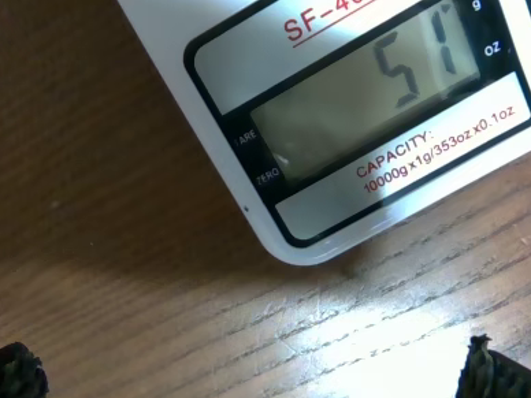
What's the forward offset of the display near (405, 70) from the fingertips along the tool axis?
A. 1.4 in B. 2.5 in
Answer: A. 1.4 in
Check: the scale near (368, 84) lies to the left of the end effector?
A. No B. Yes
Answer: A. No
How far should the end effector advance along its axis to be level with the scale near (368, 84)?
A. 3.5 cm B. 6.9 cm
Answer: A. 3.5 cm
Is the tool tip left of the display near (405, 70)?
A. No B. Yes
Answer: B. Yes
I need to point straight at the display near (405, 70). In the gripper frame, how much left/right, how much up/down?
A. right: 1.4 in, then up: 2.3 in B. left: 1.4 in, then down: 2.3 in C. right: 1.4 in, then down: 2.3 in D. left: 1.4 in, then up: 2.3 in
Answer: A. right: 1.4 in, then up: 2.3 in
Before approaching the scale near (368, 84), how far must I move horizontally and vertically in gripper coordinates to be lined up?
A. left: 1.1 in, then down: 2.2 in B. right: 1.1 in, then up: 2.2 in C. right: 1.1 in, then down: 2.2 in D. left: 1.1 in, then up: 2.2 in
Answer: B. right: 1.1 in, then up: 2.2 in
